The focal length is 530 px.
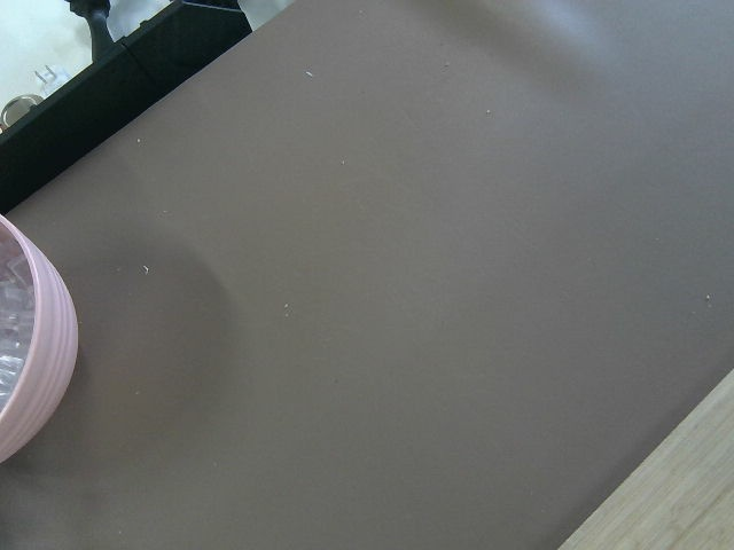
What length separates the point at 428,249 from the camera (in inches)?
15.84

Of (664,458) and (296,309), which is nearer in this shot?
(664,458)

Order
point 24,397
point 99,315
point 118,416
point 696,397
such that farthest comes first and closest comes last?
1. point 99,315
2. point 118,416
3. point 696,397
4. point 24,397

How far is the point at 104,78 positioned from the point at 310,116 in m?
0.173

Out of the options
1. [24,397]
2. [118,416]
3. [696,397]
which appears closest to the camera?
[24,397]

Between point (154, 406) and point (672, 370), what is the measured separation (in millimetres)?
363

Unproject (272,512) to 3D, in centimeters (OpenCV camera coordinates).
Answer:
(-6.4, 15.8, 35.8)

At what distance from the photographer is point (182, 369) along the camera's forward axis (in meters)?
0.398

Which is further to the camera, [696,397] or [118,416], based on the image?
[118,416]

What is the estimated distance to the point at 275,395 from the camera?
0.383 m

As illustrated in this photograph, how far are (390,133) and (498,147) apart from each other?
8.7cm

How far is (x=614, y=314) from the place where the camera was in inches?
14.57

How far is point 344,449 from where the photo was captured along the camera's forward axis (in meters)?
0.365

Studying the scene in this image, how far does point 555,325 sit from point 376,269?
0.439 feet

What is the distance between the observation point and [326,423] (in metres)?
0.372

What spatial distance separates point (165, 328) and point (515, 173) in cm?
29.5

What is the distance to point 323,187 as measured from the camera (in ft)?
1.412

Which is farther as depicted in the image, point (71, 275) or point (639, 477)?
point (71, 275)

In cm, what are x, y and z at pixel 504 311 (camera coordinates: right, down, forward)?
(9.7, 2.4, 38.0)

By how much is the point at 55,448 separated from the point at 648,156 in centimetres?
49.3

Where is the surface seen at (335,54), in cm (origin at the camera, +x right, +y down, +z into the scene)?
(-2.8, -19.7, 47.0)

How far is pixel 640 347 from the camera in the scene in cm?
36.1

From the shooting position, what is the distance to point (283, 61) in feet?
1.557
